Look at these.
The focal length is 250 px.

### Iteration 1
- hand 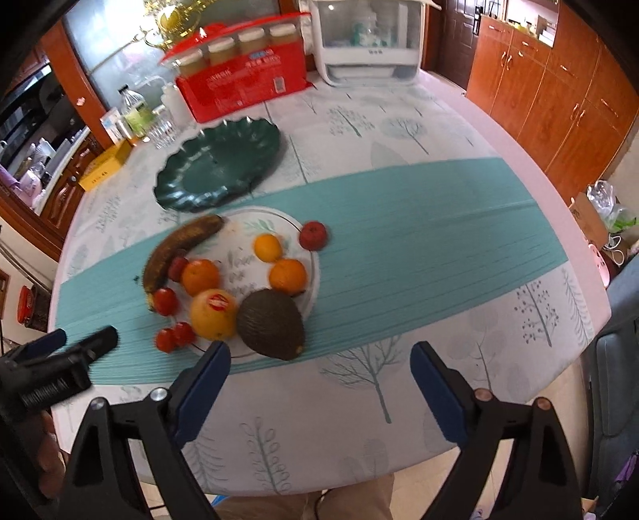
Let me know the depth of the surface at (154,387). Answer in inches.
approximately 9.0 inches

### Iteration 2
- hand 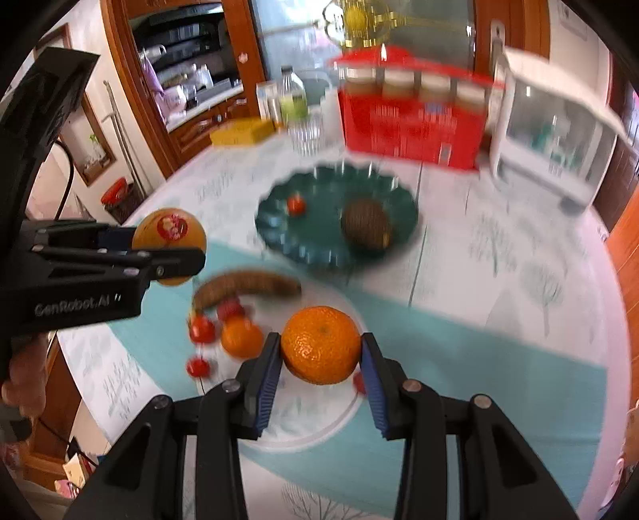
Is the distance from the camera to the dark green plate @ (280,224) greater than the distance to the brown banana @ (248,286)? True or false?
true
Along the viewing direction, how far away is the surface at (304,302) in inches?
approximately 11.4 inches
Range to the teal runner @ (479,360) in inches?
approximately 8.5 inches
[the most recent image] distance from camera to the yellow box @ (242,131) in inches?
approximately 21.9 inches
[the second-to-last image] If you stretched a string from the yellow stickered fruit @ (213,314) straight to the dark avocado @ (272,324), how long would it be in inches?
approximately 2.3 inches

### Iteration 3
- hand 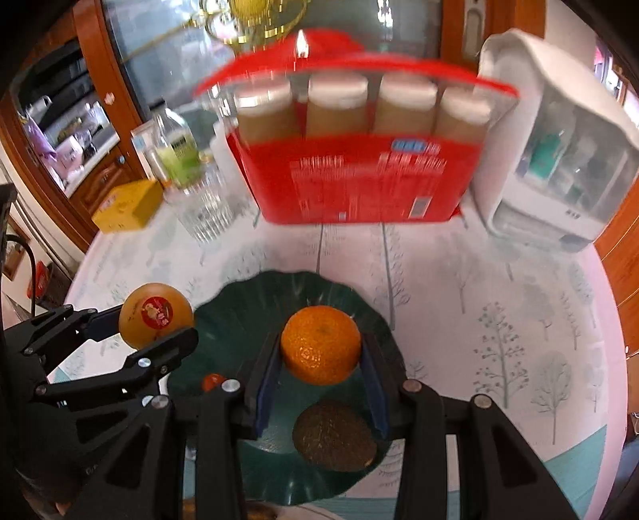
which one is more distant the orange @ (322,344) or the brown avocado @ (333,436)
the brown avocado
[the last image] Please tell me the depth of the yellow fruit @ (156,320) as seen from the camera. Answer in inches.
approximately 4.7 inches
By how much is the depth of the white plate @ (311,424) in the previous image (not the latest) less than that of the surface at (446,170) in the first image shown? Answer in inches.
4.5 inches
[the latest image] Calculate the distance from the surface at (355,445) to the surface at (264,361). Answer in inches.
approximately 4.5 inches
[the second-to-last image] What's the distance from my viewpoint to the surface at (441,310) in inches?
approximately 10.2 inches
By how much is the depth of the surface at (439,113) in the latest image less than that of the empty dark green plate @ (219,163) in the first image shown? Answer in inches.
7.3 inches
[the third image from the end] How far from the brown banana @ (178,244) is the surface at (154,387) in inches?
approximately 7.4 inches
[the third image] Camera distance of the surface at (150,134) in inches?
approximately 14.2 inches
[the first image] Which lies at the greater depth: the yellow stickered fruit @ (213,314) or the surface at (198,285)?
the surface at (198,285)
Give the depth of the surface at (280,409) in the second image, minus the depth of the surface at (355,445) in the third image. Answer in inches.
2.8 inches
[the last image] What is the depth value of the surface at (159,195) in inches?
approximately 15.7 inches
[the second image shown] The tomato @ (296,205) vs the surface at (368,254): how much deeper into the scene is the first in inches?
approximately 2.5 inches
